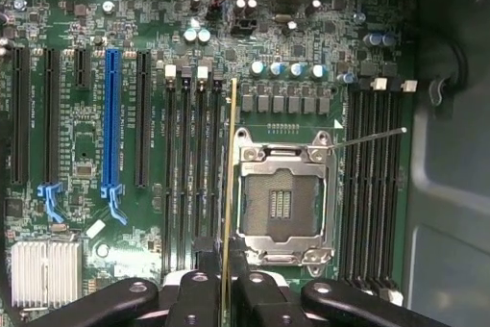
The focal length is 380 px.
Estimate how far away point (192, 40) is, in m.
0.251
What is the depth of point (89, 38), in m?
0.255
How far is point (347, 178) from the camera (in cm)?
26.1
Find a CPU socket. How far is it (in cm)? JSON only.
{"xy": [287, 181], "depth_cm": 26.0}
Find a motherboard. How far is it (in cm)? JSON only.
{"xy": [110, 80], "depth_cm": 24.8}
